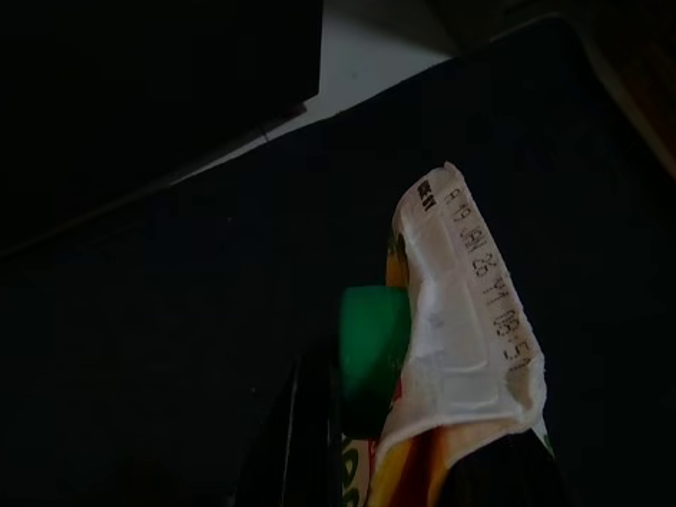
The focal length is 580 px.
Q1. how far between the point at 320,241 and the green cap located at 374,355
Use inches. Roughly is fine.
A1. 25in

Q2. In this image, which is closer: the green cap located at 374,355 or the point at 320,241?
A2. the green cap located at 374,355

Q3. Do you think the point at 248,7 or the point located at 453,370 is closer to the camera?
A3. the point located at 453,370

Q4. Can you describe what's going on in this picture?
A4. It's a dim scene looking down on a carton with a pale, creased top and printed lettering, held near the bottom of the view. Around it is a broad dark surface, with a black shape at the upper left and a paler area beyond the edge at the top.

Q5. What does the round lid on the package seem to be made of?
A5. It seems to be made of plastic.

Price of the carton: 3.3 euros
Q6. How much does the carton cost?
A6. The carton costs 3.3 euros.

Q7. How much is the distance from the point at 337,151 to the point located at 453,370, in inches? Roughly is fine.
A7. 28in

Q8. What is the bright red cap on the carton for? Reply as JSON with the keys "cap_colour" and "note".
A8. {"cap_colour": "green", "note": "The cap is green, not red; it looks like the closure for the carton's opening."}

